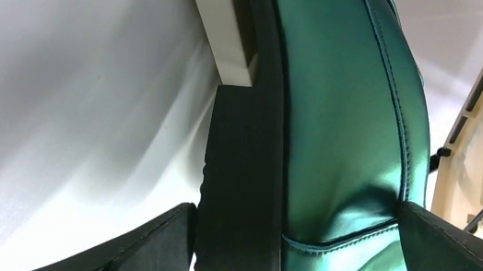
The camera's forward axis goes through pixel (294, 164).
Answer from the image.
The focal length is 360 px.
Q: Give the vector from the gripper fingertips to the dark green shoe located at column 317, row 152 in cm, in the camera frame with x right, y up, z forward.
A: [0.8, 2.4, -0.9]
